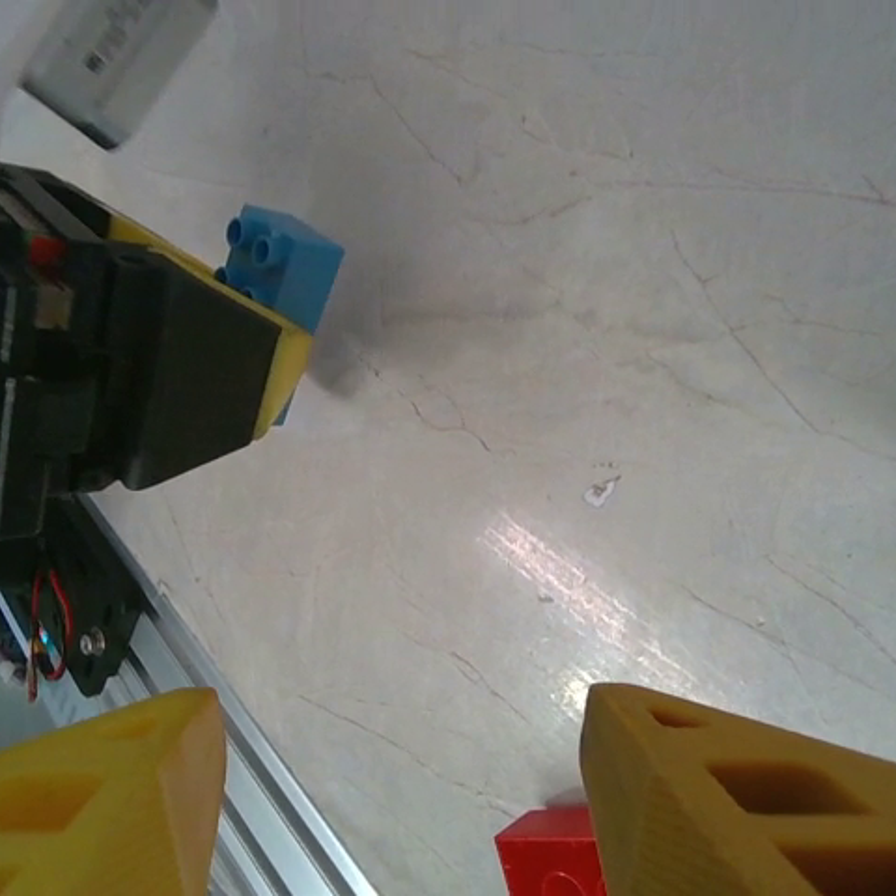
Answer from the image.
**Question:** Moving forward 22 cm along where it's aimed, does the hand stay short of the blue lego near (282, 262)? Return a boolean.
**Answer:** false

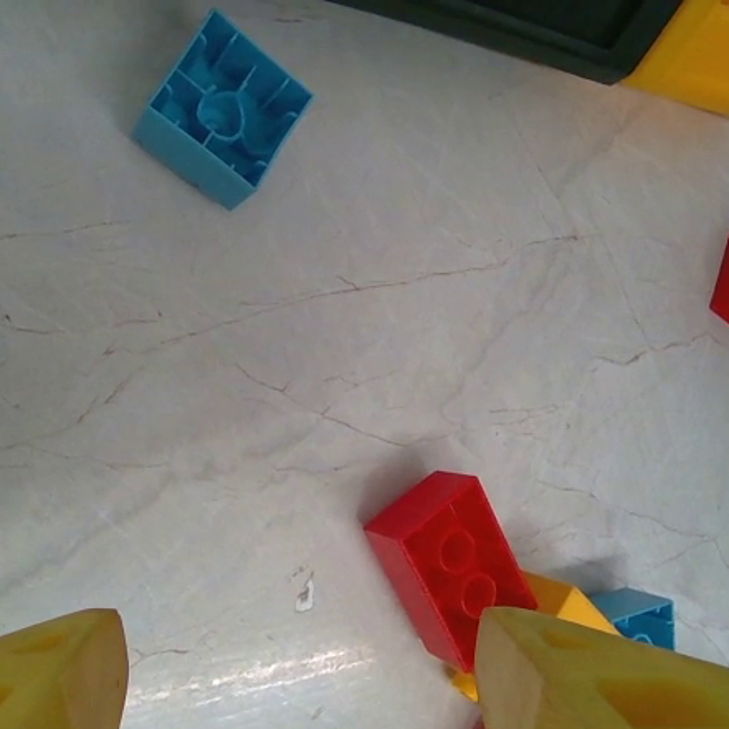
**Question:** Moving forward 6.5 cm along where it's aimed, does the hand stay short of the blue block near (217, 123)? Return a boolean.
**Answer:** true

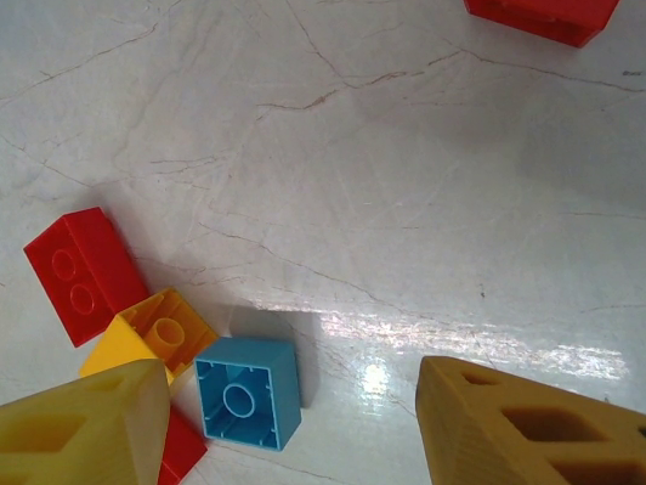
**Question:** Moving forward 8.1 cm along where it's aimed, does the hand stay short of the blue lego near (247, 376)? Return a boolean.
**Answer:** false

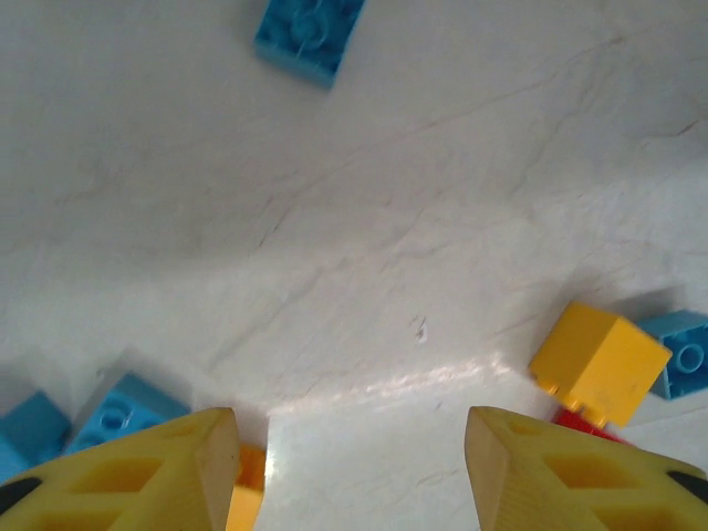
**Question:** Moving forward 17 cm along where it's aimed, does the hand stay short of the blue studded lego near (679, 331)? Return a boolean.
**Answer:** false

